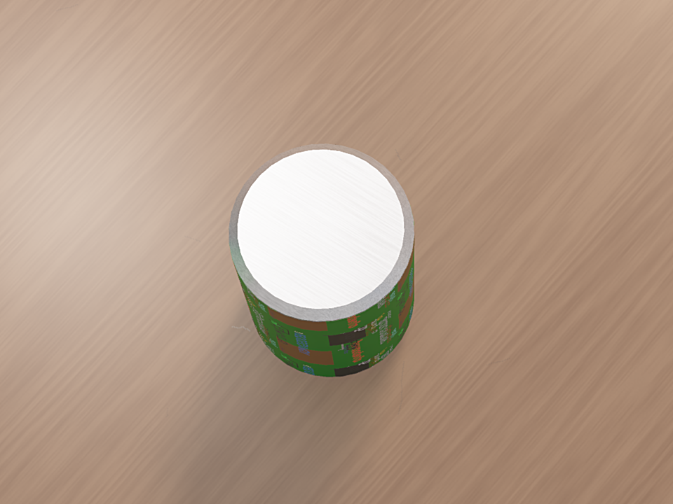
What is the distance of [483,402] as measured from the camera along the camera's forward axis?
2.696ft

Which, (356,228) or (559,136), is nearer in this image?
(356,228)

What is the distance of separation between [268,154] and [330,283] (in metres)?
0.148

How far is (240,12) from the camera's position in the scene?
0.879m

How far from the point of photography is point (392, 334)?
797 millimetres

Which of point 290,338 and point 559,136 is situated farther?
point 559,136

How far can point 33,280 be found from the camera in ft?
2.776

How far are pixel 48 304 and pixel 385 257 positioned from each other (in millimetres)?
190

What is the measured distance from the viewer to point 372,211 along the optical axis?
734 millimetres

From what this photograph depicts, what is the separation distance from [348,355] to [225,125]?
0.141m

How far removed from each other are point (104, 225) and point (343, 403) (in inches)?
5.46

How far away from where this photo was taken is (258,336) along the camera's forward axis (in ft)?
2.738

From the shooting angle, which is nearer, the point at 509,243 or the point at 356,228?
the point at 356,228

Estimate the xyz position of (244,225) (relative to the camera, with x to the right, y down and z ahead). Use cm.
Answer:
(-3.7, -1.0, 73.4)

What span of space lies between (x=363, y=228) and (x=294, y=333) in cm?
5.6

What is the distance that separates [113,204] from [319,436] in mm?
145

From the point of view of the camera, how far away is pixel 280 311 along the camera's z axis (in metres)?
0.727

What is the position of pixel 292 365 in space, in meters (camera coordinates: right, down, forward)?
(-0.019, 0.051, 0.821)

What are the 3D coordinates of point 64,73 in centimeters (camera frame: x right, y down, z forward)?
(-12.9, -8.5, 87.4)

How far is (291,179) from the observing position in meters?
0.739

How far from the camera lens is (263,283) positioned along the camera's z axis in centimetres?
72.7
